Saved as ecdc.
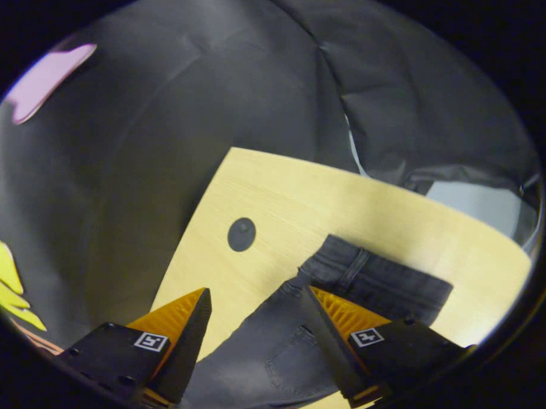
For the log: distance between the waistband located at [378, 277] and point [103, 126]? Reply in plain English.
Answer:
Around 372mm, point to point.
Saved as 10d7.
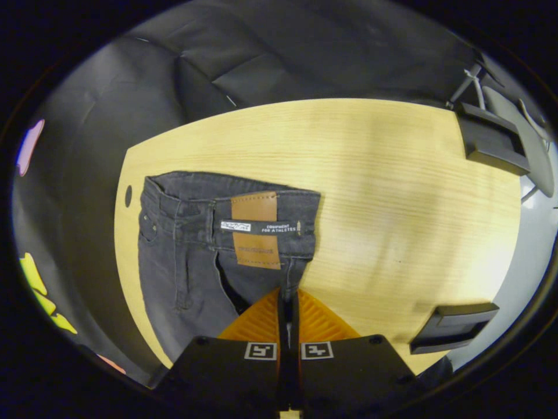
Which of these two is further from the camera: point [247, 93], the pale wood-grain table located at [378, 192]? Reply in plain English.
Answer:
It's point [247, 93].
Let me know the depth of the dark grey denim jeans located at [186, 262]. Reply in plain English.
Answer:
Looks like 185mm.
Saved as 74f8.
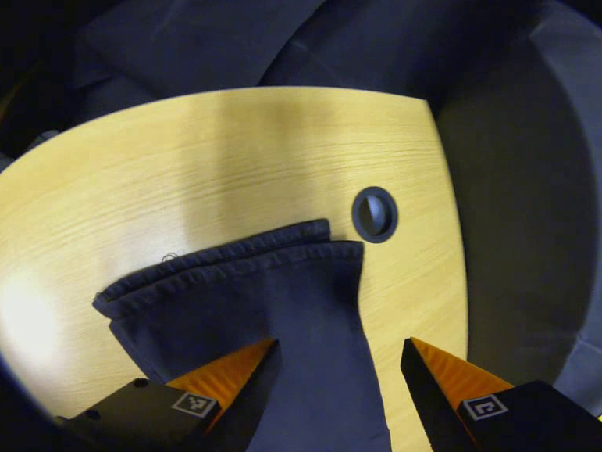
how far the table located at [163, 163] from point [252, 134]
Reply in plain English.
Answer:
Approximately 89mm.
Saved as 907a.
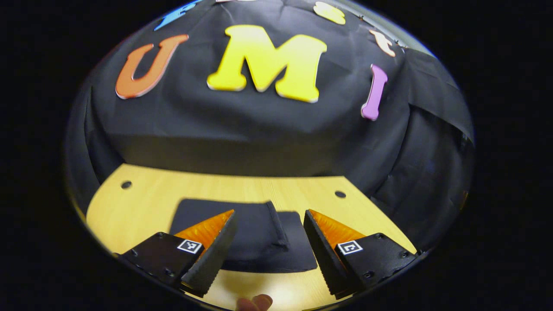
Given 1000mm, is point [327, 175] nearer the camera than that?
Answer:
Yes
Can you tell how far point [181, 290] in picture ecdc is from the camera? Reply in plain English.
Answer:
It's about 305mm away.
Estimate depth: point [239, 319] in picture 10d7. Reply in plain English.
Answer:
Estimated at 92mm.
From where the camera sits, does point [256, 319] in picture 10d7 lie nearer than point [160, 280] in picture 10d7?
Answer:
Yes
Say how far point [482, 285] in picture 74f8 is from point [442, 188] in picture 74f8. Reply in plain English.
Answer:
Best guess: 182mm.
